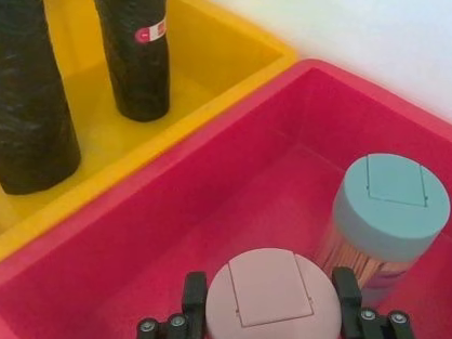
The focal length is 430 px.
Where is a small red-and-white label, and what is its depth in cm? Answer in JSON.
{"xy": [147, 35], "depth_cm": 26.4}
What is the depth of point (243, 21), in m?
0.30
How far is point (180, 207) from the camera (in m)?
0.23
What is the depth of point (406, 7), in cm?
24.9
